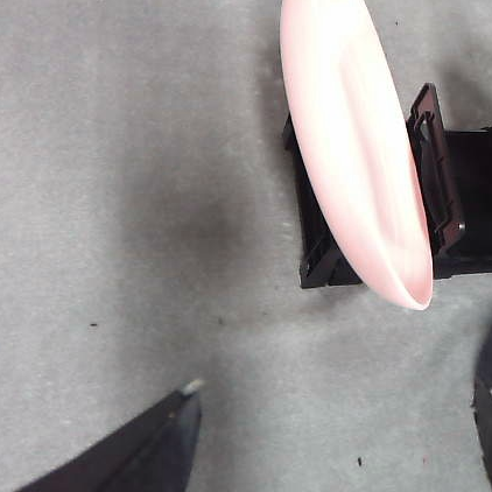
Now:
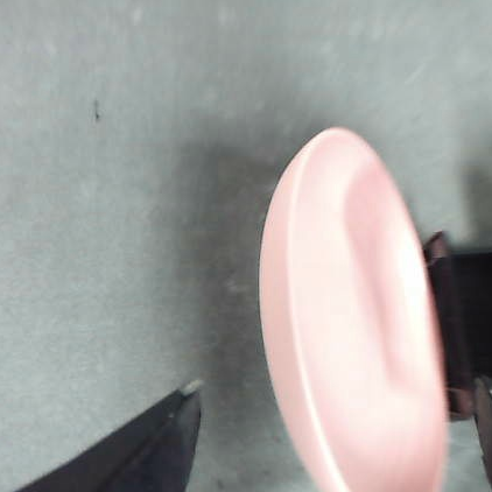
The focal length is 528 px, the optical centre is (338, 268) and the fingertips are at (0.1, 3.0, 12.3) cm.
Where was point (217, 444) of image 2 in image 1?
[217, 287]
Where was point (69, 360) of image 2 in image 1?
[71, 204]
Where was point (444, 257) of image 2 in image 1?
[433, 112]
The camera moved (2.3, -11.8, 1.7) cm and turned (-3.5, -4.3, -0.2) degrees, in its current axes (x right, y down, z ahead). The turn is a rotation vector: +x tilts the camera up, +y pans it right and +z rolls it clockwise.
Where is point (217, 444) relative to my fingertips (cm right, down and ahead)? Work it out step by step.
In image 1: (217, 287)
Lens distortion: small
Without the rotation = (217, 287) rotated by (3.5, 4.3, 0.2) degrees = (258, 254)
Parallax in y = 254 - 444 = -190 px
Pixels from centre = 254 - 268 = -14 px
Depth = (focal length × move down - pixels from centre × move ahead) / parallax = (528 × (-11.8) - (-14) × 1.7) / (-190) = (-6230.4 - (-23.8)) / (-190) = -6206.6 / (-190) = 32.7 cm
Right of the camera = (x - centre x) × depth / focal length = (217 - 338) × 32.7 / 528 = -7.5 cm
Down from the camera = (y - centre y) × depth / focal length = (444 - 268) × 32.7 / 528 = 10.9 cm
Offset = (right, down, depth) - fingertips = (-7.5, 10.9, 32.7) - (0.1, 3.0, 12.3) = (-7.6, 7.9, 20.4) cm
Between the fingers? no
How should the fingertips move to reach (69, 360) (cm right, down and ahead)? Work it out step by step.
In image 1: (71, 204)
Lens distortion: small
Without the rotation = (71, 204) rotated by (3.5, 4.3, 0.2) degrees = (117, 173)
Parallax in y = 173 - 360 = -187 px
Pixels from centre = 173 - 268 = -95 px
Depth = (focal length × move down - pixels from centre × move ahead) / parallax = (528 × (-11.8) - (-95) × 1.7) / (-187) = (-6230.4 - (-161.5)) / (-187) = -6068.9 / (-187) = 32.5 cm
Right of the camera = (x - centre x) × depth / focal length = (69 - 338) × 32.5 / 528 = -16.6 cm
Down from the camera = (y - centre y) × depth / focal length = (360 - 268) × 32.5 / 528 = 5.7 cm
Offset = (right, down, depth) - fingertips = (-16.6, 5.7, 32.5) - (0.1, 3.0, 12.3) = (-16.7, 2.7, 20.2) cm
Between the fingers? no
